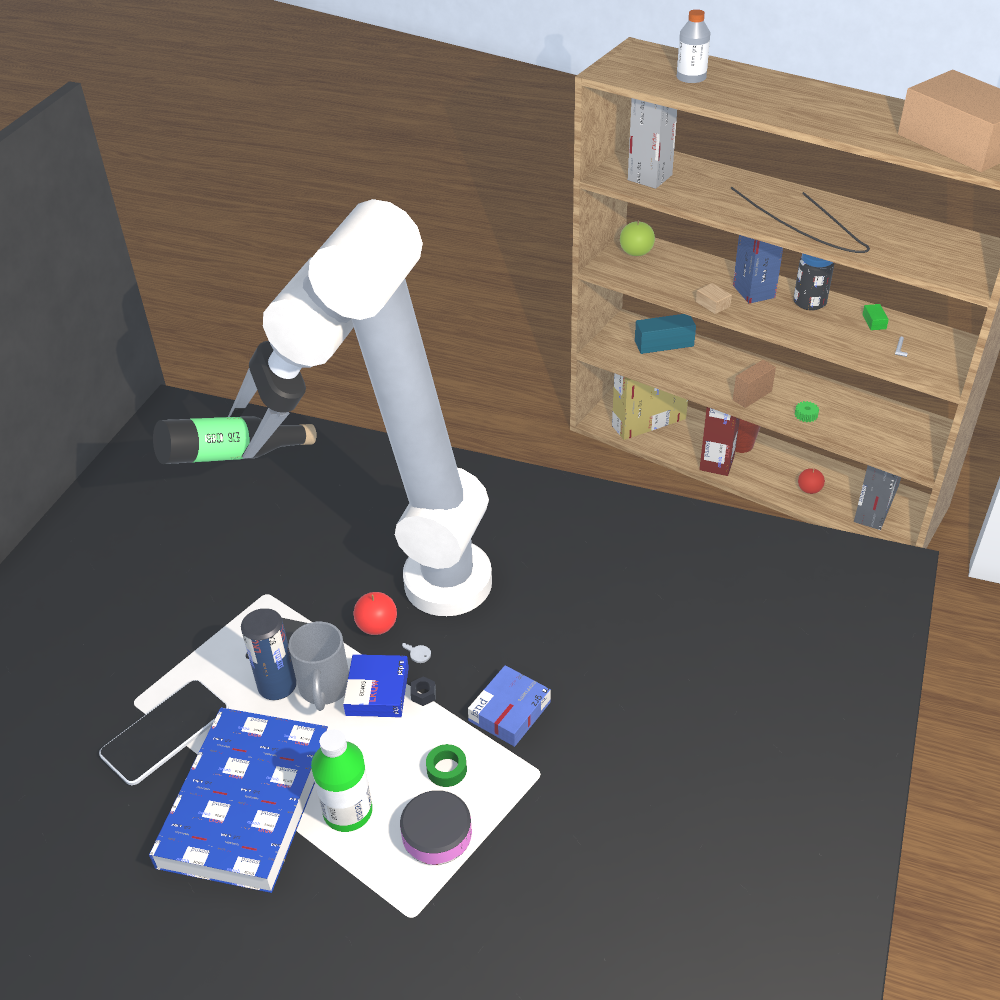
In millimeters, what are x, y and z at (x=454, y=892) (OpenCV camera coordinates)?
(-53, 459, 1389)

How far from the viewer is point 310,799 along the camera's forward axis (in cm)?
148.5

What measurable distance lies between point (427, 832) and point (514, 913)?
5.40 inches

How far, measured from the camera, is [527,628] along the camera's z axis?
66.00 inches

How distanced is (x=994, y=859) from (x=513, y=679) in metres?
1.09

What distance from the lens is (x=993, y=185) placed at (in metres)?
2.03

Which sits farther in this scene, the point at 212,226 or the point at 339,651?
the point at 212,226

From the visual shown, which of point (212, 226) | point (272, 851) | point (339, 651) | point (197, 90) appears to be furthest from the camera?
point (197, 90)

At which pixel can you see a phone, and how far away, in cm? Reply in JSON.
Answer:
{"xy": [162, 732], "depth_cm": 155.5}

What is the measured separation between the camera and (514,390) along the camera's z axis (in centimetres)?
312.8

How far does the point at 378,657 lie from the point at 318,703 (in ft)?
0.39

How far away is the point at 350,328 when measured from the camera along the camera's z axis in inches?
58.50

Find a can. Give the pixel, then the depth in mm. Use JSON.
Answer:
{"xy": [269, 653], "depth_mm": 1527}

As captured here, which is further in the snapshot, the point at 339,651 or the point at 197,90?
the point at 197,90

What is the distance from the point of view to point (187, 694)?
1.60m

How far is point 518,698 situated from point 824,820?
0.41 m

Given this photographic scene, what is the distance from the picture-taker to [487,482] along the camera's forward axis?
1.90m

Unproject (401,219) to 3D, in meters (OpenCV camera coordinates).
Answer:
(-0.114, -0.325, 1.379)

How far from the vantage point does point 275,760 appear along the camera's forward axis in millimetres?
1488
